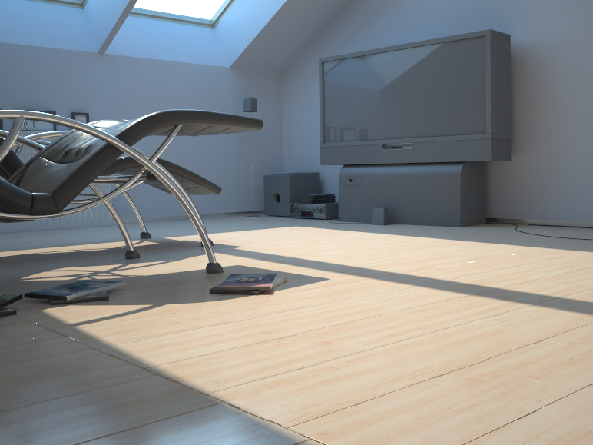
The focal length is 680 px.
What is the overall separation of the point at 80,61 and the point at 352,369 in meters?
5.08

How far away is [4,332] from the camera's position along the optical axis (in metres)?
1.94

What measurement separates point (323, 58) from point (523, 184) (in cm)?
206

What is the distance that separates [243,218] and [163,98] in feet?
4.42

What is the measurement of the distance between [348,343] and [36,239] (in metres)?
3.65

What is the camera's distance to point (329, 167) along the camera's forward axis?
6.81m

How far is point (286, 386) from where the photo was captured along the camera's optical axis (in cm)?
139

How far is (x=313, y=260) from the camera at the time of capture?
11.0 ft

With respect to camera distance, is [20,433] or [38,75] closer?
[20,433]

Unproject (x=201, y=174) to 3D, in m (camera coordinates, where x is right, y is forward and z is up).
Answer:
(-0.93, 6.69, 0.47)

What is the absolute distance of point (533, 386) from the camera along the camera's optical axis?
1342 millimetres

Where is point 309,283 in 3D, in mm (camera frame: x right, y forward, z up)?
(50, 2665, -236)

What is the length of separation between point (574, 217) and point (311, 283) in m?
2.98

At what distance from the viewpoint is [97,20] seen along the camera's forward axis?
591 cm

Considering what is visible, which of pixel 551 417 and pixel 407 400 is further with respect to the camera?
pixel 407 400

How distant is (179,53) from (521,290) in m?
4.92

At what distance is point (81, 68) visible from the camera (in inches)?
231

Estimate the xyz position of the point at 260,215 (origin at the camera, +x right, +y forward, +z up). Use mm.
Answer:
(-365, 6994, 72)

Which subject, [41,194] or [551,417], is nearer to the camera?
[551,417]

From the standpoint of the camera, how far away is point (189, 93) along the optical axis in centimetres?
656

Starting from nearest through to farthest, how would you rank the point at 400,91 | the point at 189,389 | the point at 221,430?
the point at 221,430 < the point at 189,389 < the point at 400,91

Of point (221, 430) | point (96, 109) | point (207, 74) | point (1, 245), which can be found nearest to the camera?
point (221, 430)

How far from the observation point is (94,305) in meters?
2.31
